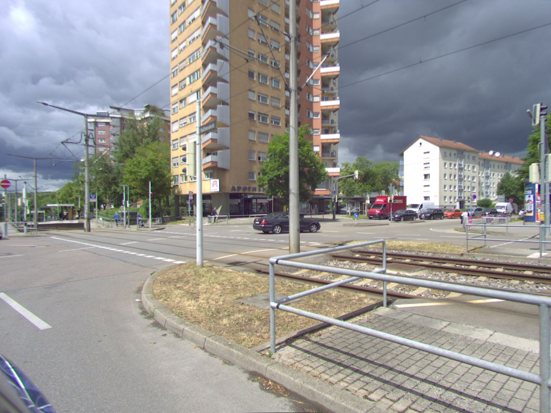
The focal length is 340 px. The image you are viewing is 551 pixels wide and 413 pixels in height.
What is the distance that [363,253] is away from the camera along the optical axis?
12312 millimetres

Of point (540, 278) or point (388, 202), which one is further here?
point (388, 202)

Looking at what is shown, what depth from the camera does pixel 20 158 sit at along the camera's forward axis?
158 ft

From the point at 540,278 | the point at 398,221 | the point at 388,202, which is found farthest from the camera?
the point at 388,202

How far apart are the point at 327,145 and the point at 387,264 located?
51248 mm

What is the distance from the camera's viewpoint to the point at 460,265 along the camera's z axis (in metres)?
9.71

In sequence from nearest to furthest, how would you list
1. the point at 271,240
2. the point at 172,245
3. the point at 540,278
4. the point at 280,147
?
the point at 540,278, the point at 172,245, the point at 271,240, the point at 280,147

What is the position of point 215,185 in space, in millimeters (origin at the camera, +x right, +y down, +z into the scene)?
(-7440, -2526, 43068)

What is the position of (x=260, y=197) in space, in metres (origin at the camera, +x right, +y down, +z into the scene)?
(-2.05, -1.21, 47.80)

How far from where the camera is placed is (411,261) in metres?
10.6

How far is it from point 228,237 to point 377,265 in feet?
36.8

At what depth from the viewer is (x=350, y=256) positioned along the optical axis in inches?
431

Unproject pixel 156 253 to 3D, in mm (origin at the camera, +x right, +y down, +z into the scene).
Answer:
(-4348, 1662, 12763)

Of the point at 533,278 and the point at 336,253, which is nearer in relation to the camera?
the point at 533,278

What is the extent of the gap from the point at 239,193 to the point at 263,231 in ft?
83.1

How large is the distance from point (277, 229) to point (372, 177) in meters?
50.2

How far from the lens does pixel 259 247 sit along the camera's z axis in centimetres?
1432

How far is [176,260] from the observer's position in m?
10.6

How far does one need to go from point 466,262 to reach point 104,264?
10.5 m

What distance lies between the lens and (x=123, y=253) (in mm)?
12903

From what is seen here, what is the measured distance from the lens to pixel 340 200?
50.2 m

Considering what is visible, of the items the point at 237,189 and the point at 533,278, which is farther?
the point at 237,189

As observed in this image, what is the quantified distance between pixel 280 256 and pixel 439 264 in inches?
184
